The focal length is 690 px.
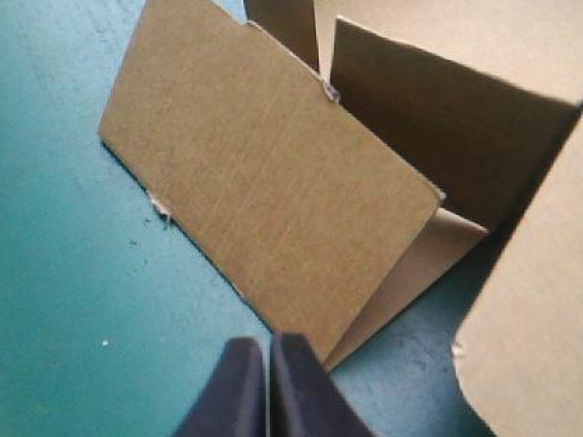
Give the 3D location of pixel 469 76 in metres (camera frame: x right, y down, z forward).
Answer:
(0.061, -0.049, 0.240)

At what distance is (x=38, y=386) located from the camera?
0.302 metres

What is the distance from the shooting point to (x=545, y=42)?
370mm

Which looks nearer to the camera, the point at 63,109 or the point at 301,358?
the point at 301,358

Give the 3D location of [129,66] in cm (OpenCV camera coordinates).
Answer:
(-8.3, -7.8, 34.8)

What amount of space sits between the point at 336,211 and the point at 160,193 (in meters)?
0.108

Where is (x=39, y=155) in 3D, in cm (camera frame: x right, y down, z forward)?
(-13.6, -3.4, 36.7)

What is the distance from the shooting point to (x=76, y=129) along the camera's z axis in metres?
0.376

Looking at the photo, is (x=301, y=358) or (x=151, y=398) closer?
(x=301, y=358)

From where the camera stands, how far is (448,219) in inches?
13.12

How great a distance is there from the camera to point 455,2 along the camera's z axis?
0.391 metres

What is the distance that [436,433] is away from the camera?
284mm

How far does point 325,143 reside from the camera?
0.279m

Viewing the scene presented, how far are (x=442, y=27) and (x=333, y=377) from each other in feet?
0.668

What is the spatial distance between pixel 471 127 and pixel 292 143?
2.82 inches

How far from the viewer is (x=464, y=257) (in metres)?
0.323

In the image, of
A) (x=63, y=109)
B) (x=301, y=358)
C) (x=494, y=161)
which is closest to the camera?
(x=301, y=358)

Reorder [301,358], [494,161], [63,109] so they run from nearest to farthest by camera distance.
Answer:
[301,358] → [494,161] → [63,109]

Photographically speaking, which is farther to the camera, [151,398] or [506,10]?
[506,10]

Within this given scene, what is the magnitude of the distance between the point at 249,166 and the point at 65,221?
0.107 metres

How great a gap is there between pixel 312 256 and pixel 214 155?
7.0cm

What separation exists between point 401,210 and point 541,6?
0.192 meters

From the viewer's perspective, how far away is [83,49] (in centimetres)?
40.6
